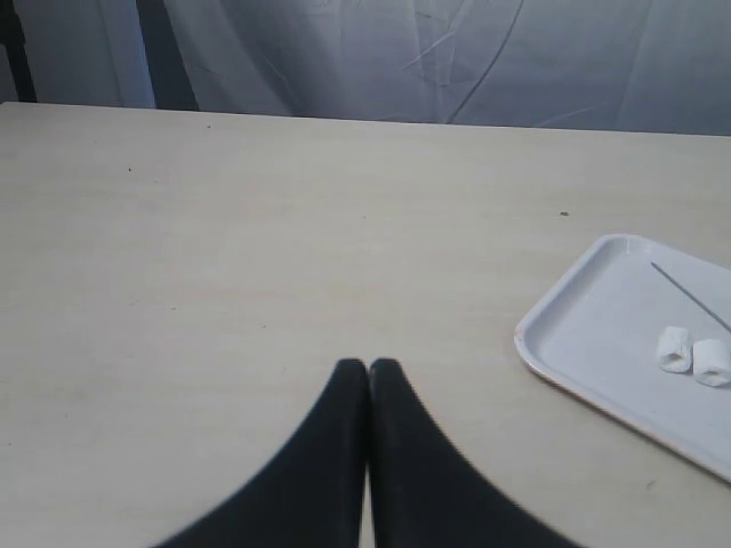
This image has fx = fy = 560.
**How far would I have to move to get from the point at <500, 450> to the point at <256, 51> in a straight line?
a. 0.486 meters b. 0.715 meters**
b.

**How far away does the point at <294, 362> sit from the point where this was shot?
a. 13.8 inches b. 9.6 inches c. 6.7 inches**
a.

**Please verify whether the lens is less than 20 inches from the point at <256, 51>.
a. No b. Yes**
a.

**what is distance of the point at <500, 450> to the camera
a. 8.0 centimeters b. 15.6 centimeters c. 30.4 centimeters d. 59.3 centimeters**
c.

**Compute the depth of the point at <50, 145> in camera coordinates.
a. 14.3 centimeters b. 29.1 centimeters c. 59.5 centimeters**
c.

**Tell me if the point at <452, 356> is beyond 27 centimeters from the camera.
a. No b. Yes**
b.

